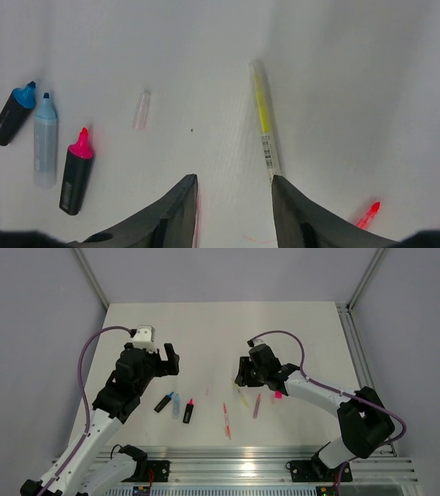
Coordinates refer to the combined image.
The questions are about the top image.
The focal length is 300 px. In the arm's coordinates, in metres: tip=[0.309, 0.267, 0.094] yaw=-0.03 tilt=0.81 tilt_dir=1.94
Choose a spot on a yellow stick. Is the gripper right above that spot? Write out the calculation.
Yellow stick: pixel (262, 120)
Spot straight below the gripper: (275, 156)
Gap right in the picture ≈ -0.009 m
Gap up in the picture ≈ 0.026 m
Picture right, in the arm's axes = (cos(yaw), sin(yaw)) = (cos(-0.03), sin(-0.03)) = (1.000, -0.030)
Picture up, in the arm's axes = (-sin(yaw), cos(yaw)) = (0.030, 1.000)
Move = gap right * picture right + gap up * picture up = -0.009 * (1.000, -0.030) + 0.026 * (0.030, 1.000) = (-0.008, 0.026) m
New position = tip + move = (0.309, 0.267) + (-0.008, 0.026) = (0.301, 0.293) m
Length of the move = sqrt((-0.008)^2 + 0.026^2) = 0.027 m
Lined up (within 0.02 m)? 0.027 >= 0.02, so no
